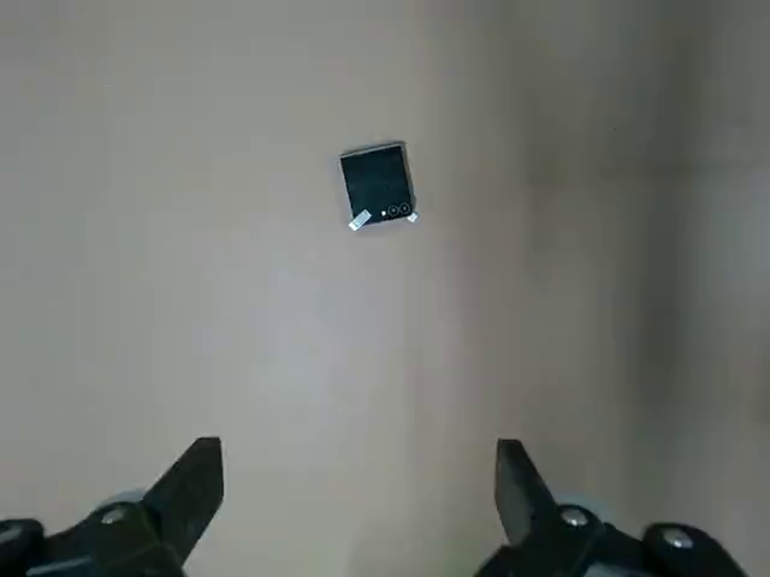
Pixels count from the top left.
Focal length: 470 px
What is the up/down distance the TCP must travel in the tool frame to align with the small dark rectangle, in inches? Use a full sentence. In the wrist camera image, the vertical offset of the small dark rectangle from the gripper's pointing line is 5.2 in up.
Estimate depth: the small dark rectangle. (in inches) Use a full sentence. The depth of the small dark rectangle is 21.2 in.
